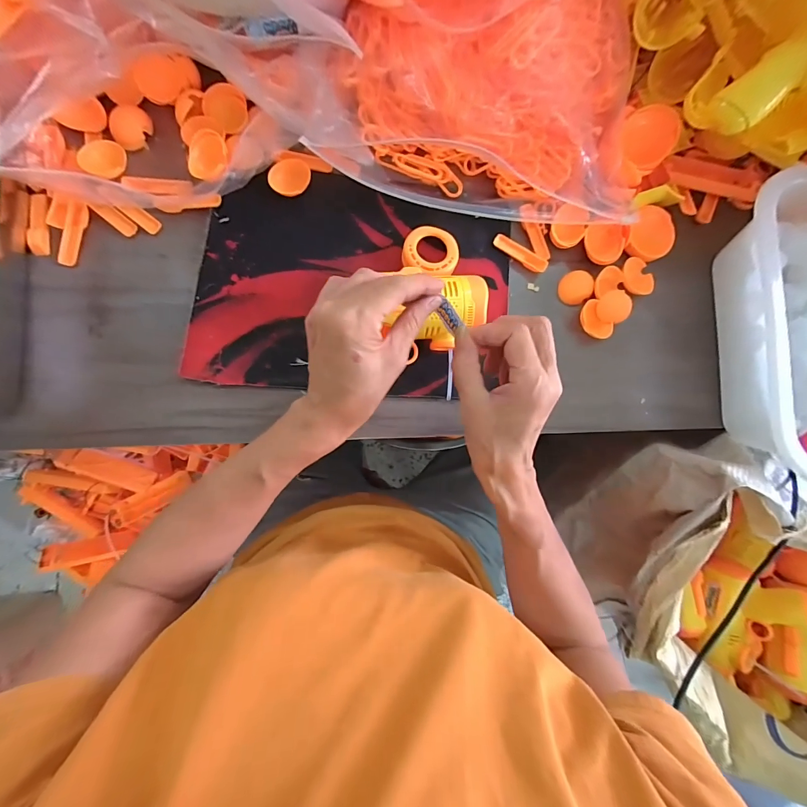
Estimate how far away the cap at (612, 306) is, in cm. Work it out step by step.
Edge pixels: (596, 306), (632, 306)
Actual size ~ 3.9 cm
Apparent size = 632 - 596 = 36 px
Focal length ~ 360 px
Distance = focal length * actual size / apparent size = 360 * 3.9 / 36 = 39.0 cm
